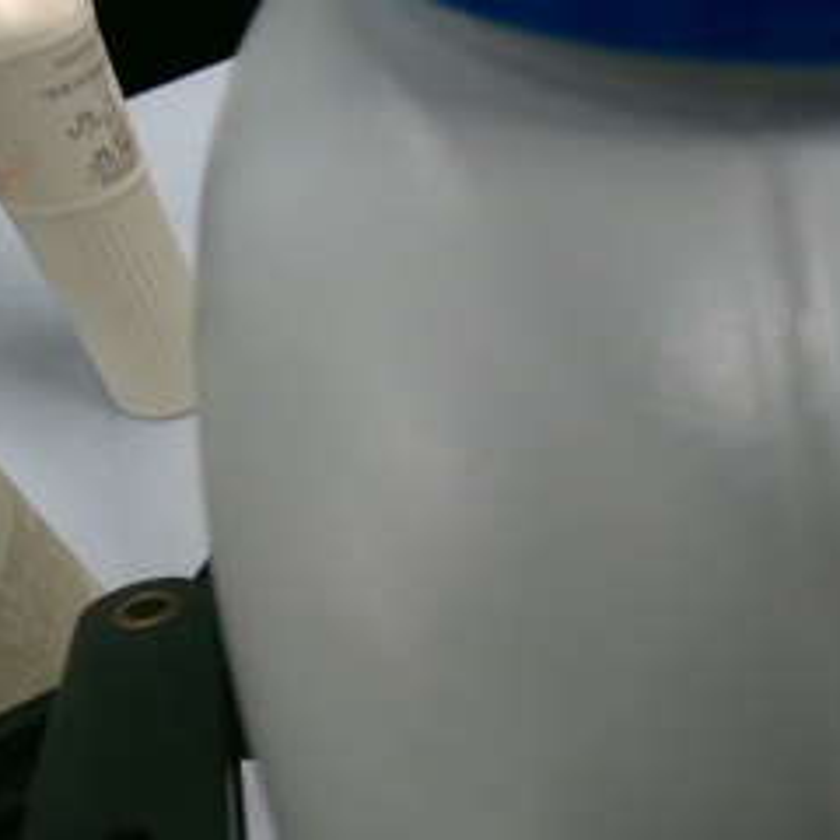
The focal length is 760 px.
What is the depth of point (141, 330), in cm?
30.5
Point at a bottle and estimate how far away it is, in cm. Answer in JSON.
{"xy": [8, 57], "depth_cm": 22.0}
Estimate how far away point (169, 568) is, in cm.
29.7
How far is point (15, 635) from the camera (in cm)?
15.9
